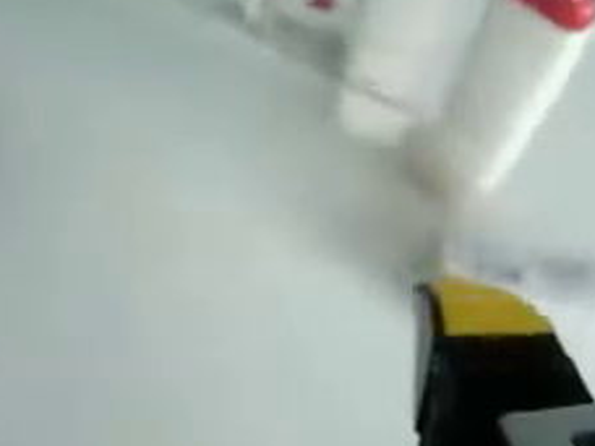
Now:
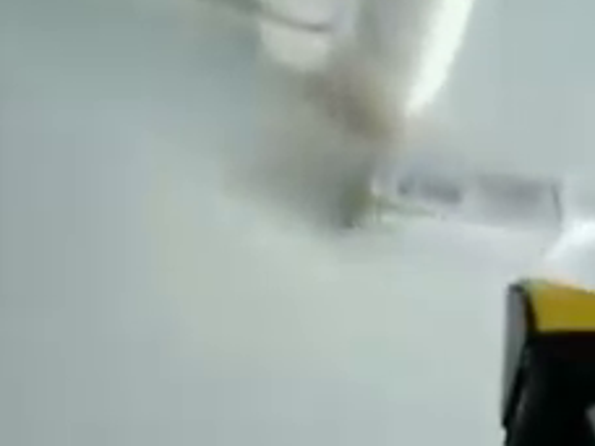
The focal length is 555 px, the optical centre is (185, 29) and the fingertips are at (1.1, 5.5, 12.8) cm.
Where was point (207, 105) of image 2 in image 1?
[285, 166]
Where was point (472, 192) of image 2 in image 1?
[533, 271]
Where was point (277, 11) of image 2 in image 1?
[363, 82]
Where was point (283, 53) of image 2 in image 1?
[359, 121]
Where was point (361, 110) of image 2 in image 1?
[433, 184]
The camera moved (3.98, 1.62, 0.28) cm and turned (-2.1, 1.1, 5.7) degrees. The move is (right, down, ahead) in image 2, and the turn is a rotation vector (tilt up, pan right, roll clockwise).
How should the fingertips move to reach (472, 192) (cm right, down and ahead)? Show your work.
Match in image 1: (533, 271)
Lens distortion: too large to triangulate
Depth ~ 18.4 cm
Right of the camera ~ 10.9 cm
Down from the camera ~ 6.2 cm
From the fingertips = (right, down, depth) - fingertips = (10.9, 6.2, 18.4) - (1.1, 5.5, 12.8) = (9.8, 0.7, 5.6) cm
Between the fingers? no
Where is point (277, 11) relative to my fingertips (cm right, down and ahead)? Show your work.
Match in image 1: (363, 82)
Lens distortion: too large to triangulate
Depth ~ 24.4 cm
Right of the camera = (x - centre x) * depth / focal length = (277 - 185) * 24.4 / 555 = 4.0 cm
Down from the camera = (y - centre y) * depth / focal length = (11 - 29) * 24.4 / 555 = -0.8 cm
From the fingertips = (right, down, depth) - fingertips = (4.0, -0.8, 24.4) - (1.1, 5.5, 12.8) = (2.9, -6.3, 11.6) cm
Between the fingers? no
